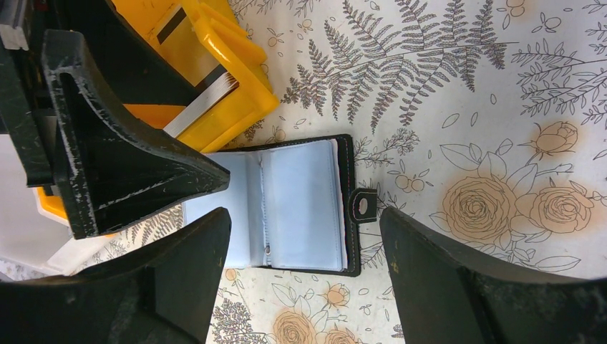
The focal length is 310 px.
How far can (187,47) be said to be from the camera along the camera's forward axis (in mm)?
302

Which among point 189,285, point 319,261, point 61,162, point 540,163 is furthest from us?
point 319,261

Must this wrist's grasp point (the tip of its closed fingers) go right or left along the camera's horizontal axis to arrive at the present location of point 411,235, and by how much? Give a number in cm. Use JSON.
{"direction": "right", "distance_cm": 3.7}

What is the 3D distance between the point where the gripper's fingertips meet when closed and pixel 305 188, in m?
0.087

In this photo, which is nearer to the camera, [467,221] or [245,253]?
[467,221]

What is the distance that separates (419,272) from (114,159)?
14.3cm

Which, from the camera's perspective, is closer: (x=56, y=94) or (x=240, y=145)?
(x=56, y=94)

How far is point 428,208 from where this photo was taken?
204 millimetres

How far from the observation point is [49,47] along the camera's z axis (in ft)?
0.323

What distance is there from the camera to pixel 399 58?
0.212 metres

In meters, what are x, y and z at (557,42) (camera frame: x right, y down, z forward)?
(0.141, -0.074, 0.171)

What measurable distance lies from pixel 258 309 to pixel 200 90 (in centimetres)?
20.7

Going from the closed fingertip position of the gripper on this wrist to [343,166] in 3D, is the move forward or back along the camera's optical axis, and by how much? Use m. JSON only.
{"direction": "forward", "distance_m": 0.074}

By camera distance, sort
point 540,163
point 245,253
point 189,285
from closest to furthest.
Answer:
point 189,285, point 540,163, point 245,253

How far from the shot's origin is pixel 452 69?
0.645 feet

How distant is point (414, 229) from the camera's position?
0.108 meters

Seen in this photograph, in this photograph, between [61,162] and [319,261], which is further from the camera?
[319,261]

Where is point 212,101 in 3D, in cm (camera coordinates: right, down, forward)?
(-6.9, -5.5, 22.8)

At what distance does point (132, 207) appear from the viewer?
0.556 ft

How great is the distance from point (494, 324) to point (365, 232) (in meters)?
0.165

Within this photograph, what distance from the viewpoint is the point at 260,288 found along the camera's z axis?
10.57 inches

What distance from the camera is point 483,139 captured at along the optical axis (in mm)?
188

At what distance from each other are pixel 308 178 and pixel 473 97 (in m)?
0.123

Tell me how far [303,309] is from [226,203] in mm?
106

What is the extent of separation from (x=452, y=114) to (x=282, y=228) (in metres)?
0.147

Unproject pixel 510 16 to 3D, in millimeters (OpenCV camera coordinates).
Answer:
(121, -94, 181)

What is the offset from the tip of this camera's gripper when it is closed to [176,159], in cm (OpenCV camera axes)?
(-6.7, -2.7, 1.2)
